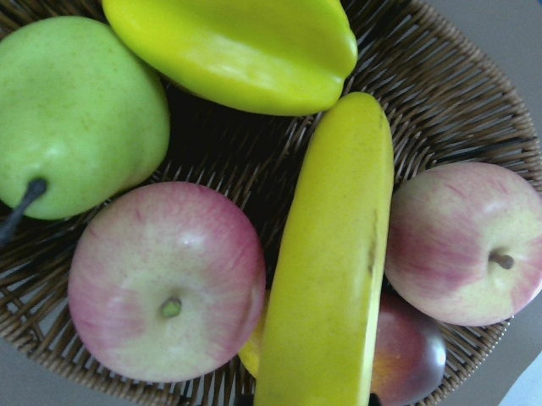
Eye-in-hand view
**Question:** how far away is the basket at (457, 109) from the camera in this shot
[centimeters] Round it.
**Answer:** 22 centimeters

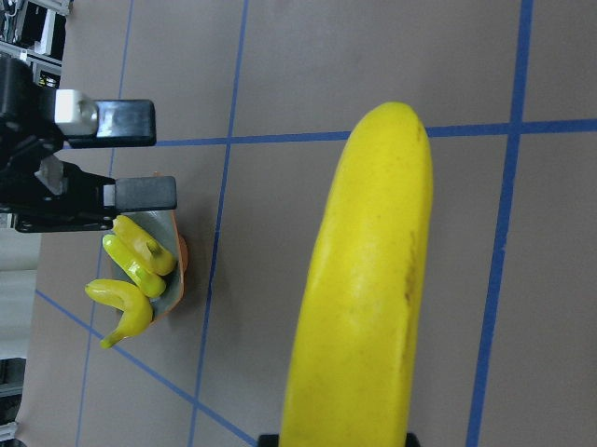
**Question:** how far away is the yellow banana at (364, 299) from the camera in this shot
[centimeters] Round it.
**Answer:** 14 centimeters

